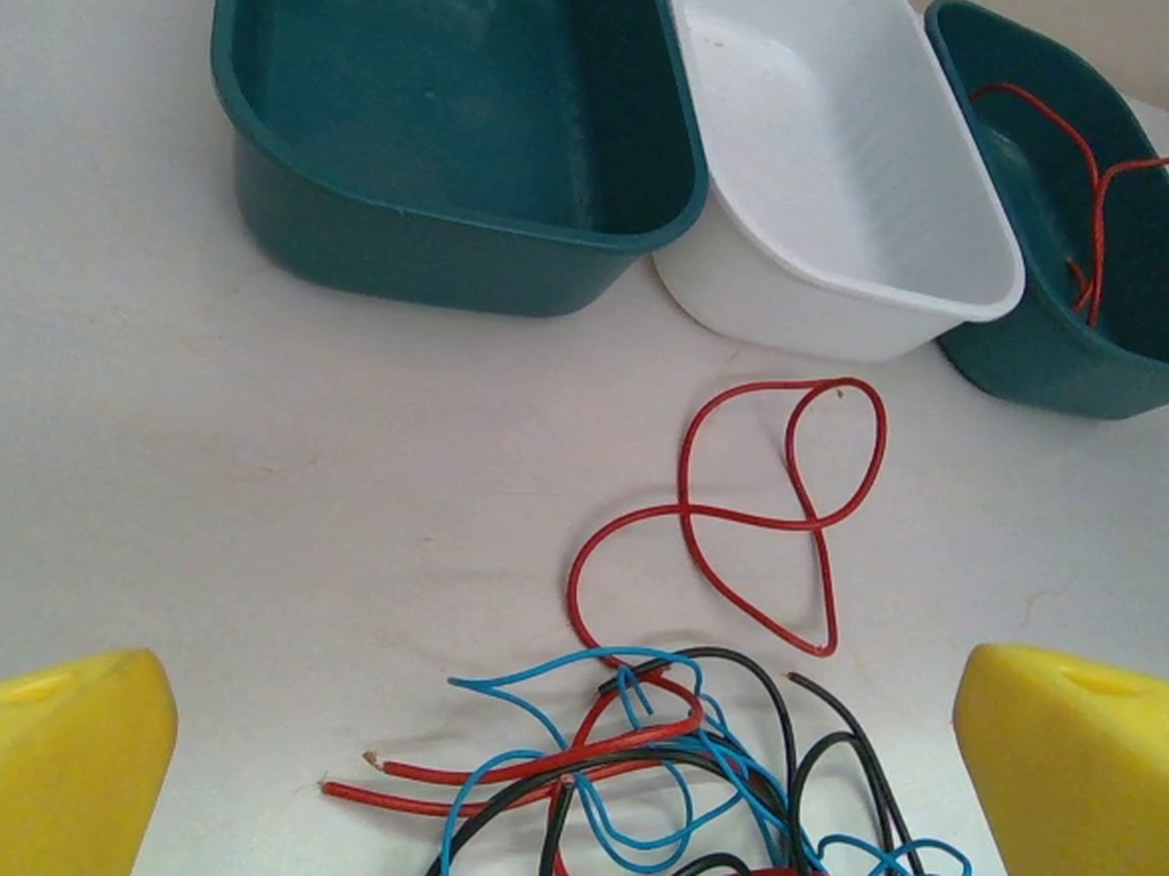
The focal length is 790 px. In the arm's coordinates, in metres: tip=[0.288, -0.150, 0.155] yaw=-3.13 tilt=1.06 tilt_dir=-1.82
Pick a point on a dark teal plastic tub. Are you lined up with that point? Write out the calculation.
Dark teal plastic tub: pixel (457, 98)
Going straight down, the gripper lands at: (340, 791)
Error right in the picture: about 0.012 m
Error up in the picture: about 0.270 m
Picture right, in the arm's axes = (cos(yaw), sin(yaw)) = (cos(-3.13), sin(-3.13)) = (-1.000, -0.012)
Picture up, in the arm's axes = (-sin(yaw), cos(yaw)) = (0.012, -1.000)
Move = error right * picture right + error up * picture up = 0.012 * (-1.000, -0.012) + 0.270 * (0.012, -1.000) = (-0.009, -0.270) m
Goal = tip + move = (0.288, -0.150) + (-0.009, -0.270) = (0.279, -0.420) m
Length of the move = sqrt((-0.009)^2 + (-0.270)^2) = 0.270 m
Lined up (within 0.02 m)? 0.270 >= 0.02, so no
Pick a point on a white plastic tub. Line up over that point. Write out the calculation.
White plastic tub: pixel (852, 236)
Going straight down, the gripper lands at: (340, 791)
Error right in the picture: about 0.225 m
Error up in the picture: about 0.264 m
Picture right, in the arm's axes = (cos(yaw), sin(yaw)) = (cos(-3.13), sin(-3.13)) = (-1.000, -0.012)
Picture up, in the arm's axes = (-sin(yaw), cos(yaw)) = (0.012, -1.000)
Move = error right * picture right + error up * picture up = 0.225 * (-1.000, -0.012) + 0.264 * (0.012, -1.000) = (-0.222, -0.267) m
Goal = tip + move = (0.288, -0.150) + (-0.222, -0.267) = (0.066, -0.417) m
Length of the move = sqrt((-0.222)^2 + (-0.267)^2) = 0.347 m
Already lined up (within 0.02 m)? 0.347 >= 0.02, so no
